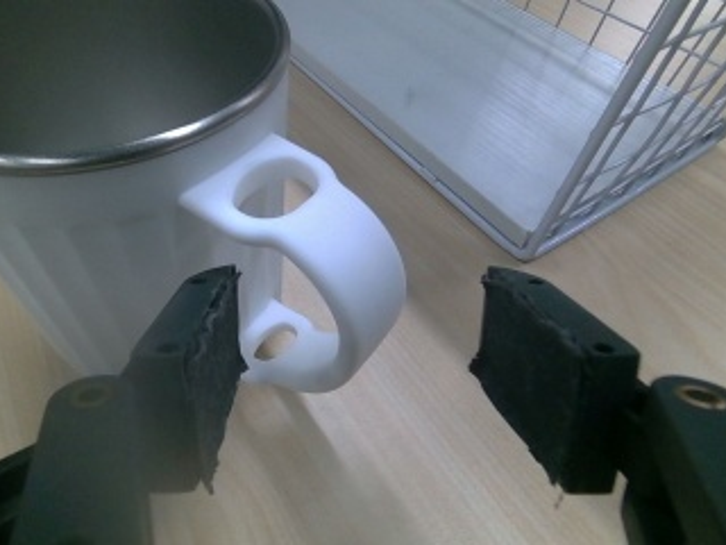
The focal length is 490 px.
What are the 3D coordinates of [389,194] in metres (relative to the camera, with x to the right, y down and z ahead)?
(0.011, -0.036, 0.227)

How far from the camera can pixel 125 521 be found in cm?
4.6

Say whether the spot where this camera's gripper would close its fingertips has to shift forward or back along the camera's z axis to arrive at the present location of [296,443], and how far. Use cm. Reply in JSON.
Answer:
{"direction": "forward", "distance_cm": 4.0}

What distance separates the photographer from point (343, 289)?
0.316 feet

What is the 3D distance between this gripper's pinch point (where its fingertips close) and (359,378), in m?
0.063

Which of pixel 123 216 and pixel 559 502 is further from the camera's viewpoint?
pixel 559 502

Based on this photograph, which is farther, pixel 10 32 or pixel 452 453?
pixel 452 453

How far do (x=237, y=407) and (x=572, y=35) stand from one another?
29.5cm

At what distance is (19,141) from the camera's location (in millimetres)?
125

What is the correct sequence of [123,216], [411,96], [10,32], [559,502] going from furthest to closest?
[411,96], [559,502], [10,32], [123,216]

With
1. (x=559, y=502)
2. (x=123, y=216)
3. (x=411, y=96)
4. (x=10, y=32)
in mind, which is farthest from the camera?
(x=411, y=96)

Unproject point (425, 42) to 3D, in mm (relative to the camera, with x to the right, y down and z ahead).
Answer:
(35, -134, 290)

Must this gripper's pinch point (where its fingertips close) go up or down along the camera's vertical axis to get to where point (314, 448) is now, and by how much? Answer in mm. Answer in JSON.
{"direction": "down", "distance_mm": 46}

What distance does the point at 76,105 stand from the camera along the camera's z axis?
136 mm

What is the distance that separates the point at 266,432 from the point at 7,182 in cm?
10.4

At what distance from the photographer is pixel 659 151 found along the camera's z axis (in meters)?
0.234

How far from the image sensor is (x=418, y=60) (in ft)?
0.904

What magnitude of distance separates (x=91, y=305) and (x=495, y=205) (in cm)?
16.0

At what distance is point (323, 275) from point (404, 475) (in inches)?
3.38

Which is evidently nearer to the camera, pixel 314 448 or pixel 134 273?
pixel 134 273

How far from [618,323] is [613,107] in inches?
3.34

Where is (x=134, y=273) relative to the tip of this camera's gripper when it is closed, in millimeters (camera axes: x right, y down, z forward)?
(-45, -8, -15)

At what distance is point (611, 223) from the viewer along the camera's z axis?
23.1 centimetres

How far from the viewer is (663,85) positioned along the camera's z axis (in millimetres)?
282

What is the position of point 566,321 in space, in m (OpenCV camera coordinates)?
(0.032, 0.008, 0.081)

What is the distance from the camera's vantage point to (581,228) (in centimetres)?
22.2

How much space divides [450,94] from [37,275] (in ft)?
0.706
